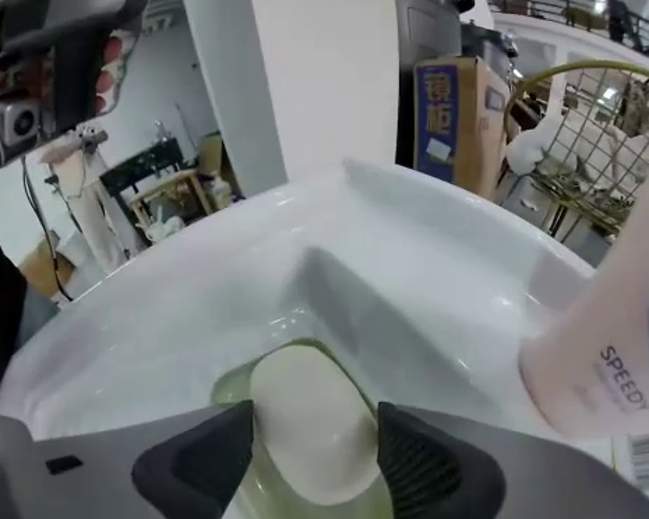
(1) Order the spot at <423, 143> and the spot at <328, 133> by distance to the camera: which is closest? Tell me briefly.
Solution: The spot at <328, 133> is nearer the lens.
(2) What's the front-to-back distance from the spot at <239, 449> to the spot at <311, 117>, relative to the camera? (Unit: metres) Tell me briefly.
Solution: Around 0.194 meters deeper.
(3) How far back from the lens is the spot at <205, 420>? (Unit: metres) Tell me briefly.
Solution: Maybe 0.054 meters.
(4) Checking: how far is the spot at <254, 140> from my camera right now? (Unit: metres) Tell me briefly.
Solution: Close to 0.296 meters.
